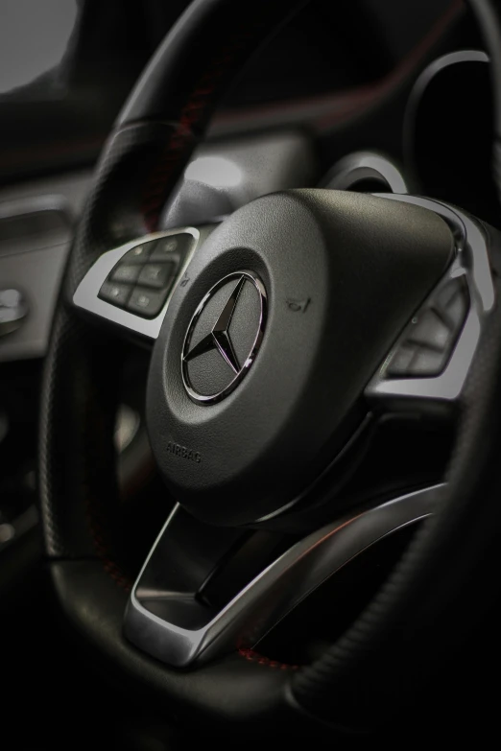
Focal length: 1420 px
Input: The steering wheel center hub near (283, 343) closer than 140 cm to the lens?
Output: yes
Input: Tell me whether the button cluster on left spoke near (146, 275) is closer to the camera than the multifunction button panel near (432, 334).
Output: no
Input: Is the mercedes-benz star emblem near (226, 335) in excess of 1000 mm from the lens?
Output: no
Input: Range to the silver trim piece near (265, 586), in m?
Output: Its depth is about 0.615 m.
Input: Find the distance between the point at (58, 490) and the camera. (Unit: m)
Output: Roughly 0.696 m from the viewpoint.
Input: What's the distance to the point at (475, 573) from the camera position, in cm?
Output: I'd estimate 51.1 cm.
